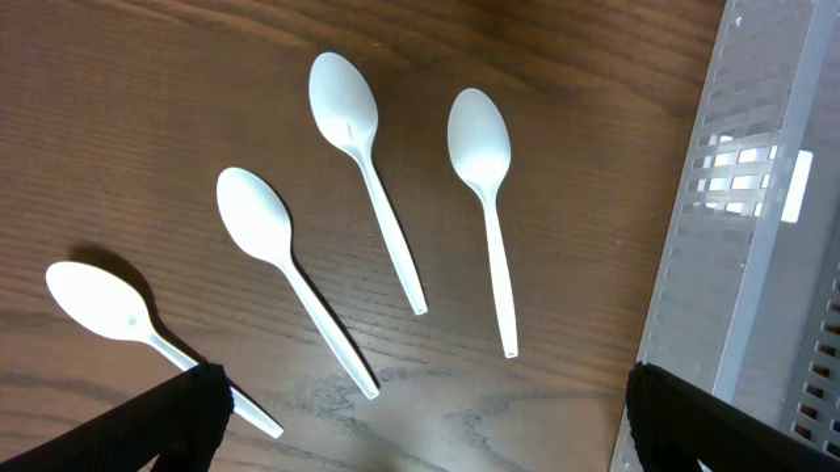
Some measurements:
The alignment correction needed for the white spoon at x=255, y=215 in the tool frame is 102 millimetres left and 31 millimetres down.
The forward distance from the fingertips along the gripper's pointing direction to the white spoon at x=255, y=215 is 168 millimetres.
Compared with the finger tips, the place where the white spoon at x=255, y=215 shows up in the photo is higher.
